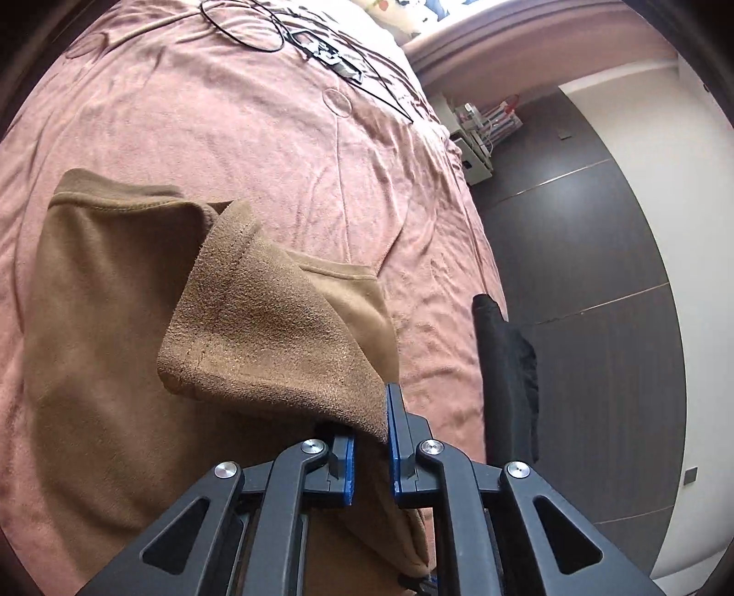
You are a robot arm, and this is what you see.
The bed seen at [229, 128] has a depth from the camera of 7.4in.
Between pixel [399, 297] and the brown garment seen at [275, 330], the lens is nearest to the brown garment seen at [275, 330].
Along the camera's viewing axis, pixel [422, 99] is 23.5in out.
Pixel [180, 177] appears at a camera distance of 5.9in.
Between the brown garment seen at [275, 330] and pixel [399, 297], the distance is 8.3in.
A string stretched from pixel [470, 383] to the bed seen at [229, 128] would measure 16.3in.
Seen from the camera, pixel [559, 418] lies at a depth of 41.6in.
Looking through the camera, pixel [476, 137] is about 44.4in away.
